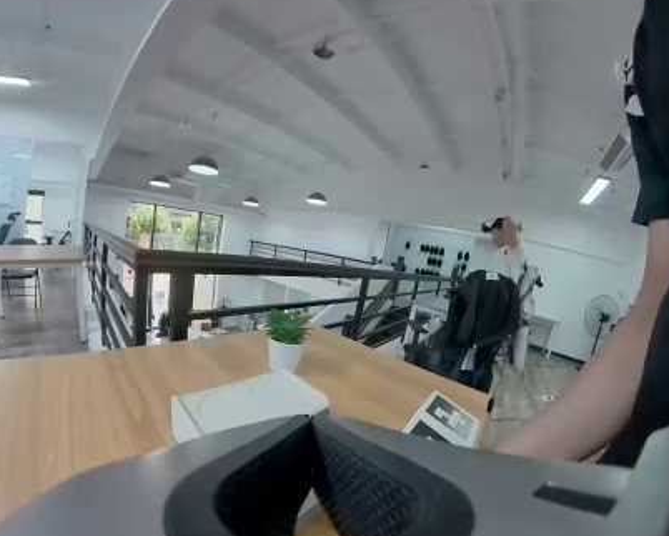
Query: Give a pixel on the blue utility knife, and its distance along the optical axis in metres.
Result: Not visible.
